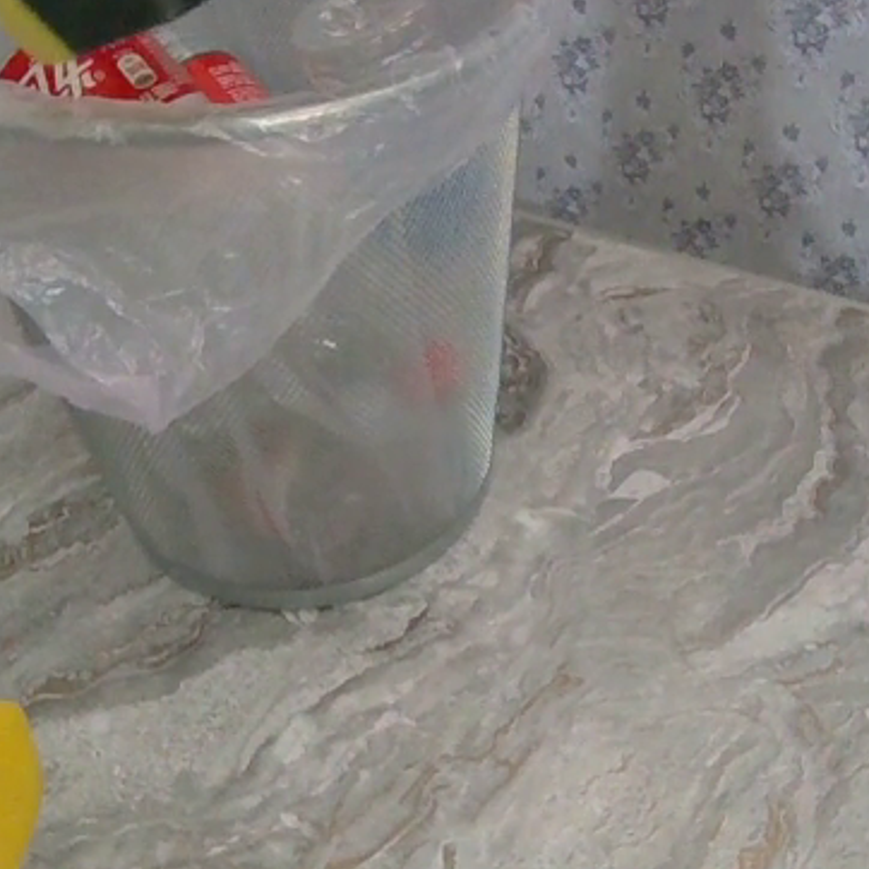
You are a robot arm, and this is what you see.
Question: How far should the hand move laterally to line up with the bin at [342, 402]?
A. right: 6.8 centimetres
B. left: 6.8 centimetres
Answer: B

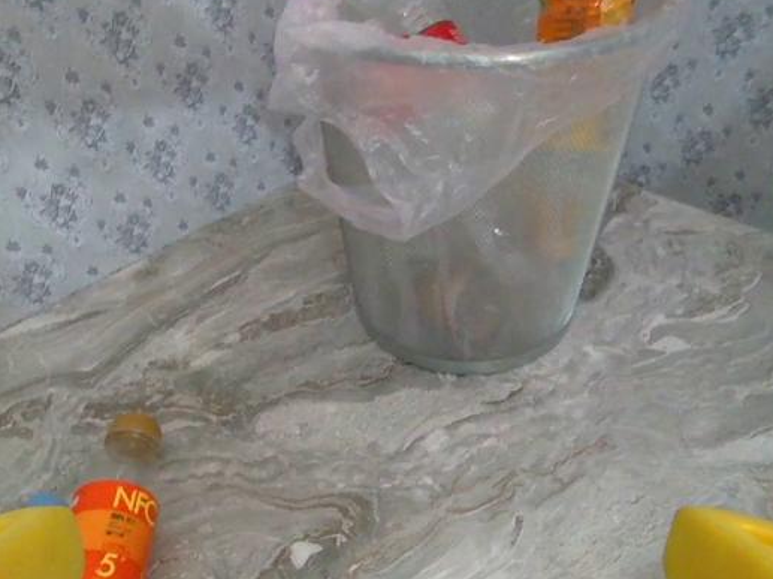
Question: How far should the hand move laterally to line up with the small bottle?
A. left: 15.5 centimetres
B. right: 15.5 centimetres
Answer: A

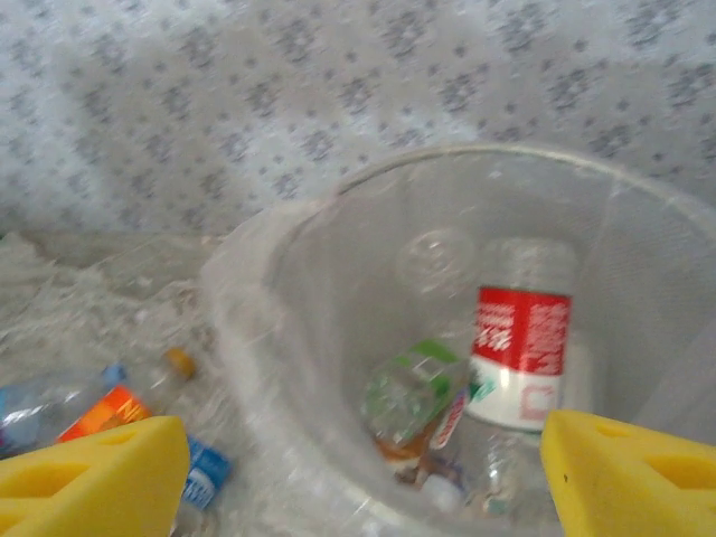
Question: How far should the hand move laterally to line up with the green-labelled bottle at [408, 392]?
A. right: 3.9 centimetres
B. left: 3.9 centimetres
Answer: A

